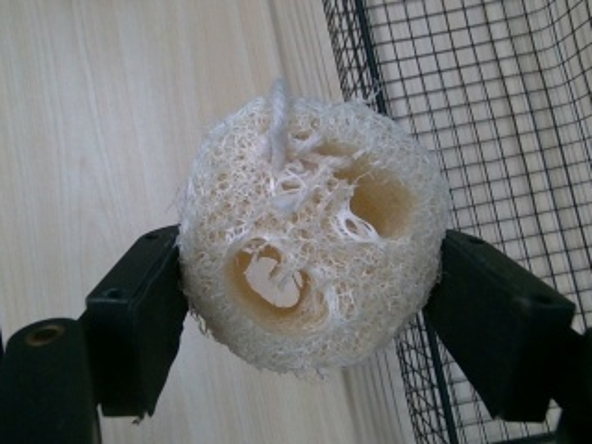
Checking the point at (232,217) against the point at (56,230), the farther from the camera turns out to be the point at (56,230).
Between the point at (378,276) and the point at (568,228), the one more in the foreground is the point at (378,276).
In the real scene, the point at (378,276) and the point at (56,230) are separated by 23.9 cm, point to point.
